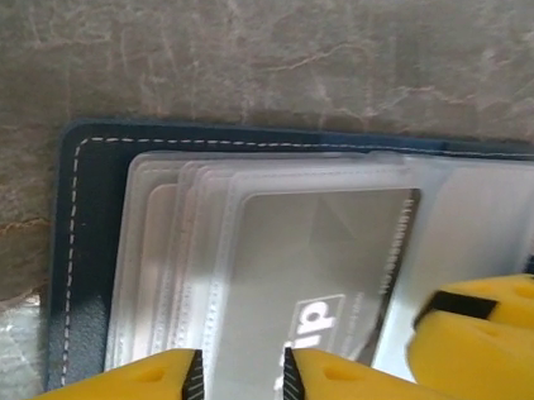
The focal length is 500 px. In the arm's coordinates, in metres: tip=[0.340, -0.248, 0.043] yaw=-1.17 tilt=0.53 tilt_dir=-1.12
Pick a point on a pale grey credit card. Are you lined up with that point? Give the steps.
Pale grey credit card: at (316, 256)
Spot straight below the gripper: (201, 318)
Error right in the picture: about 0.031 m
Error up in the picture: about 0.006 m
Picture right, in the arm's axes = (cos(yaw), sin(yaw)) = (cos(-1.17), sin(-1.17)) = (0.390, -0.921)
Picture up, in the arm's axes = (-sin(yaw), cos(yaw)) = (0.921, 0.390)
Move = error right * picture right + error up * picture up = 0.031 * (0.390, -0.921) + 0.006 * (0.921, 0.390) = (0.018, -0.026) m
Target = tip + move = (0.340, -0.248) + (0.018, -0.026) = (0.358, -0.274) m
Distance to move = sqrt(0.018^2 + (-0.026)^2) = 0.032 m
Lined up (within 0.02 m)? 0.032 >= 0.02, so no
